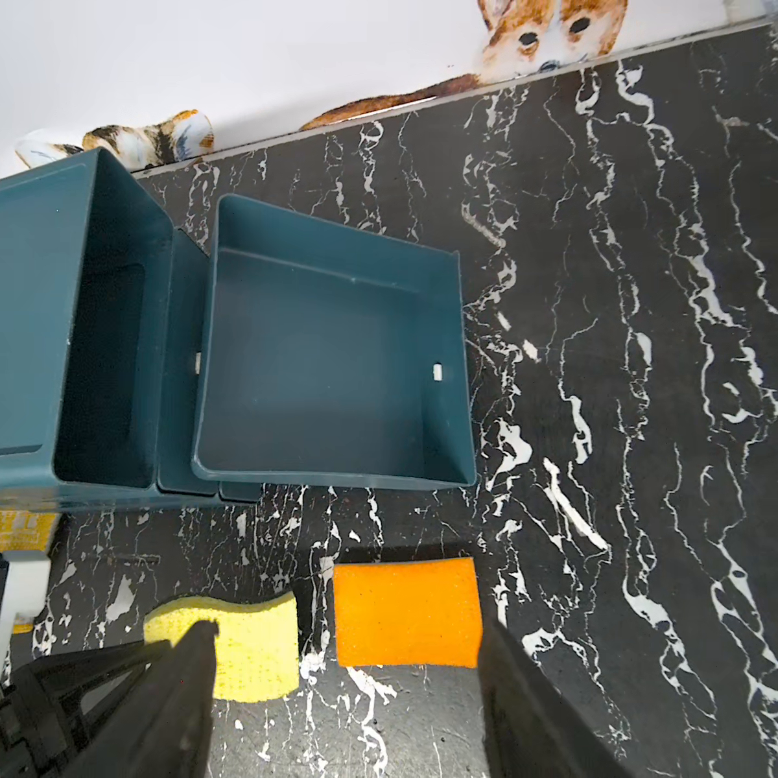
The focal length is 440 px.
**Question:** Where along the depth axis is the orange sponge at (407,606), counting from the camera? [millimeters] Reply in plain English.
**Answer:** Judging by eye, the orange sponge at (407,606) is 341 millimetres from the camera.

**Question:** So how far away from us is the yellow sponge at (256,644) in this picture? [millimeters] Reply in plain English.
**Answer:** The estimated depth of the yellow sponge at (256,644) from the camera is 333 millimetres.

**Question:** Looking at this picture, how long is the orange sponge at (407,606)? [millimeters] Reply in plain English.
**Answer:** Based on the photo, the length of the orange sponge at (407,606) is estimated at 114 millimetres.

